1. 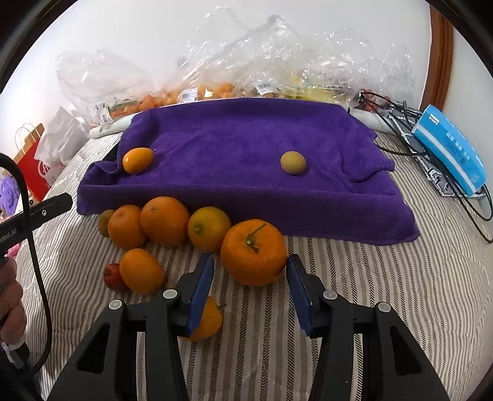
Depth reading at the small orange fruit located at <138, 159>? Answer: About 0.196 metres from the camera.
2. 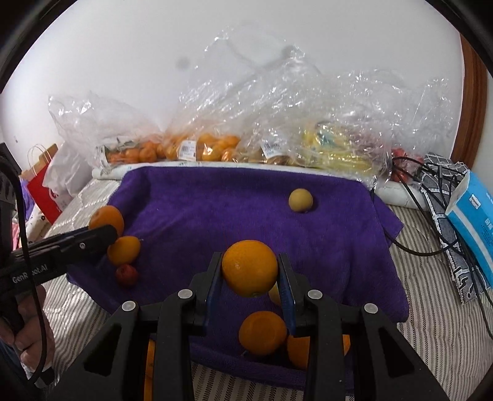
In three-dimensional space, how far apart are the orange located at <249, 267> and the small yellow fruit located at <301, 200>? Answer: 0.129 metres or so.
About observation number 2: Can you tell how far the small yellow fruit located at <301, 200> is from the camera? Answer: Roughly 0.207 metres.
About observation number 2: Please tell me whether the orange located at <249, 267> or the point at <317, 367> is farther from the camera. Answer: I'd go with the orange located at <249, 267>.
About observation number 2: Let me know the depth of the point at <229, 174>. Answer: 0.244 metres from the camera.
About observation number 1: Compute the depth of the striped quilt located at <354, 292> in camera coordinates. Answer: The depth is 0.115 metres.
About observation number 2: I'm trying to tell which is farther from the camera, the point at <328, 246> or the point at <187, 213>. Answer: I'd go with the point at <187, 213>.
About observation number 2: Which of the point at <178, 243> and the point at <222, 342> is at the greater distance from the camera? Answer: The point at <178, 243> is further.
